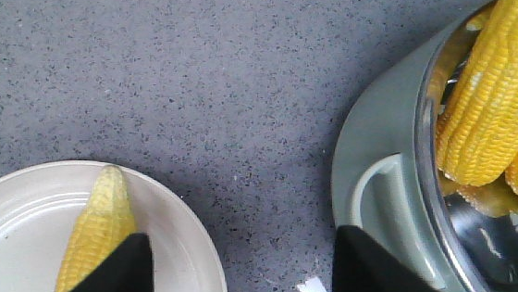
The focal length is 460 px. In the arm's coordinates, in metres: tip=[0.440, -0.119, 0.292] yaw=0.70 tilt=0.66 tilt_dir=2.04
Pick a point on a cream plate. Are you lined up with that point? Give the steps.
Cream plate: pixel (15, 224)
Spot straight below the gripper: (181, 266)
Error right in the image: about -0.112 m
Error up in the image: about 0.027 m
Image right, in the arm's axes = (cos(yaw), sin(yaw)) = (cos(0.70), sin(0.70)) = (0.765, 0.644)
Image up, in the arm's axes = (-sin(yaw), cos(yaw)) = (-0.644, 0.765)
Move = error right * image right + error up * image up = -0.112 * (0.765, 0.644) + 0.027 * (-0.644, 0.765) = (-0.103, -0.051) m
New position = tip + move = (0.440, -0.119) + (-0.103, -0.051) = (0.337, -0.170) m
Distance to move = sqrt((-0.103)^2 + (-0.051)^2) = 0.115 m
Lined up (within 0.02 m)? 0.115 >= 0.02, so no
